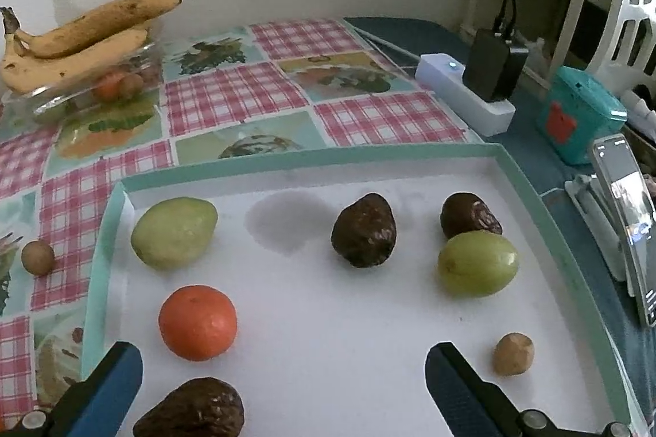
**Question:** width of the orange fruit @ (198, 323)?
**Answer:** The orange fruit @ (198, 323): about 3.9 centimetres.

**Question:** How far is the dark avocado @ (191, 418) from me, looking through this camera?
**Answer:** It's 13.6 centimetres away.

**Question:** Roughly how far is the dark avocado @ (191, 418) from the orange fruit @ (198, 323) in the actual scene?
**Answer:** About 4.4 centimetres, straight-line.

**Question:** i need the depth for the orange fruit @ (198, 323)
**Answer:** Around 15.9 centimetres.

